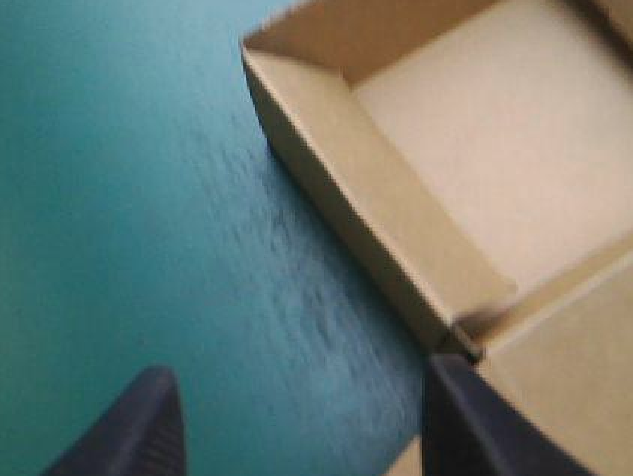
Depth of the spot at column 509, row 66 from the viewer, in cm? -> 49.5
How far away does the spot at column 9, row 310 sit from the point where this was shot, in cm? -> 45.5
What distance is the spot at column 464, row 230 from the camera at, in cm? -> 45.4
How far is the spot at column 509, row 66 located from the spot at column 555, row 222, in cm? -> 11.4
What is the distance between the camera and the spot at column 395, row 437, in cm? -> 41.3
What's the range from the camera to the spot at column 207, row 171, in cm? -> 48.1
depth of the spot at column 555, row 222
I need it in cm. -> 45.3
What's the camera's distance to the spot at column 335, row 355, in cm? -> 43.1
